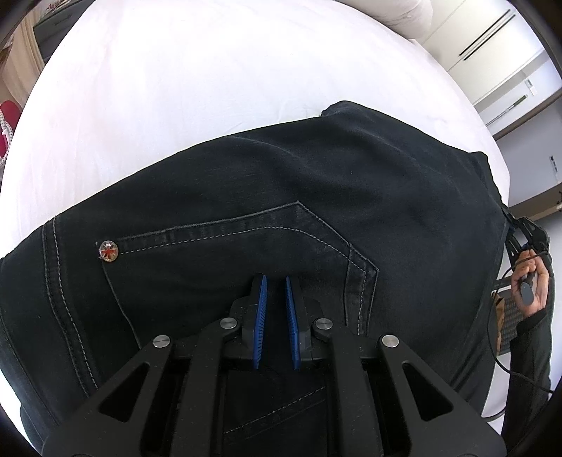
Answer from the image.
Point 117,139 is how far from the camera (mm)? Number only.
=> 182
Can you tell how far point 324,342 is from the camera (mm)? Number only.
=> 73
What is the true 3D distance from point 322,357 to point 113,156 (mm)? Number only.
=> 254
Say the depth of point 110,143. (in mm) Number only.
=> 178
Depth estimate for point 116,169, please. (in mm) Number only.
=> 175
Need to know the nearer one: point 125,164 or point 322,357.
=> point 322,357
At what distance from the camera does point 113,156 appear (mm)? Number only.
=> 177
